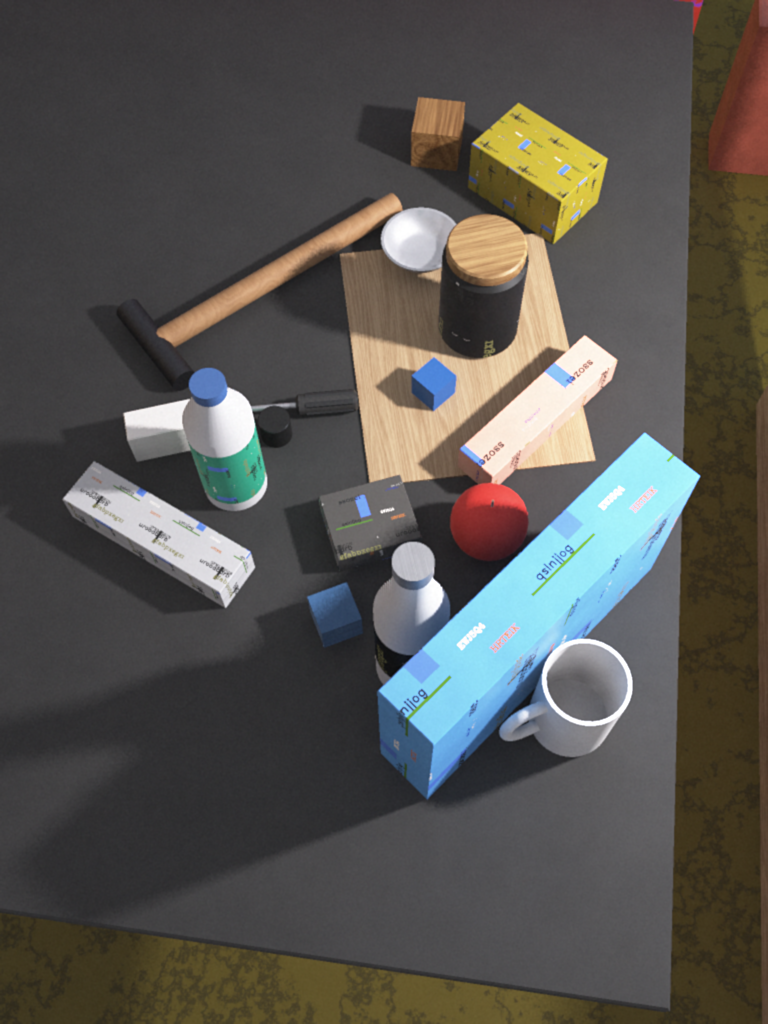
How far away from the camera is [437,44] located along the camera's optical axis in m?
1.32

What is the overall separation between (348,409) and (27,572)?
1.116ft

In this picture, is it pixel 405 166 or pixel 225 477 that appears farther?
pixel 405 166

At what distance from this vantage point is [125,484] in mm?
1019

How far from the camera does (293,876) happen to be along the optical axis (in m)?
0.90

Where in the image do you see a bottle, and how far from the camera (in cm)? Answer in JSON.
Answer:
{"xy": [224, 442], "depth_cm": 93.6}

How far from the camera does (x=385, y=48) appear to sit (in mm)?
1316

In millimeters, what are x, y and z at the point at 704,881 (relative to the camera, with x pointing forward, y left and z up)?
(1754, -510, -588)

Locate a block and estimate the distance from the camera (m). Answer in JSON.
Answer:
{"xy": [433, 384], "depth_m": 1.069}

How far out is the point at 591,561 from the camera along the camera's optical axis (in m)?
0.82

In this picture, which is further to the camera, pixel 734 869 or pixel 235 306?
pixel 734 869

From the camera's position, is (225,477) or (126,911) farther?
(225,477)

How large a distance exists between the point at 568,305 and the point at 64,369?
523 mm

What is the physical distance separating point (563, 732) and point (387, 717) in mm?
159

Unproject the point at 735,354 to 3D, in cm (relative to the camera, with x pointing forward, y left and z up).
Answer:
(218.9, -69.9, 31.3)

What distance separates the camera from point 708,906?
5.700 feet

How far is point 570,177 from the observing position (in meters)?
1.14

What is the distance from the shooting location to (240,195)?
3.998 ft

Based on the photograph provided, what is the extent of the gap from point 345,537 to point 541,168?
45.0 centimetres
